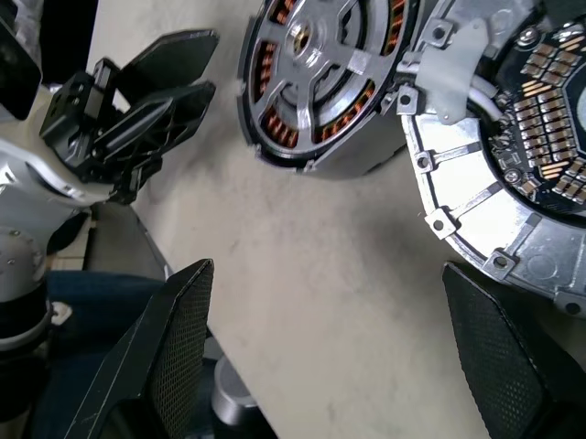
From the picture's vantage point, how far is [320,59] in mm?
120

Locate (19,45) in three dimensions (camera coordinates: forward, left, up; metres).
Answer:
(0.171, 0.128, 0.083)

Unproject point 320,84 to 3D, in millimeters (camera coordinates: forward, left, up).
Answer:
(121, -11, 45)

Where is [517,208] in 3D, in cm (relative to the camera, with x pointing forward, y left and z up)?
(8.6, -5.5, 0.2)

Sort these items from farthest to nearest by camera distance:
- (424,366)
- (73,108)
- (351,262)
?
(73,108) → (351,262) → (424,366)

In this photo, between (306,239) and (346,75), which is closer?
(346,75)

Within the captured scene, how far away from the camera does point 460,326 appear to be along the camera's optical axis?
8.8 cm

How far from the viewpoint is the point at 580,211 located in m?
0.078

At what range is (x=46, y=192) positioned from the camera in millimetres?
206

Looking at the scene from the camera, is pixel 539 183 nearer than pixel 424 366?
Yes

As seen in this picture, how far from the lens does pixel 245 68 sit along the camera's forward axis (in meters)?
0.151

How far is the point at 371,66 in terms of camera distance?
0.105 meters

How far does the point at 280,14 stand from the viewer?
0.141 metres

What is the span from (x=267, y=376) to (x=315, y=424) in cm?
3.4

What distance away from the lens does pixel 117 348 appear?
66 mm

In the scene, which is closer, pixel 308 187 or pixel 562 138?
pixel 562 138

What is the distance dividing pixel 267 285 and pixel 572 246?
12.3 cm

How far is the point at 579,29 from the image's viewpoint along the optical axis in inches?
2.96

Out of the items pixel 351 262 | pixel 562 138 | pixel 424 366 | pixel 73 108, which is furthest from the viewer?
pixel 73 108

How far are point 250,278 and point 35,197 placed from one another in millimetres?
146

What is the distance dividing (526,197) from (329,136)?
5.8cm

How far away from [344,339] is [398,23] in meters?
0.108

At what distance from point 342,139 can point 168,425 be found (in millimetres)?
88
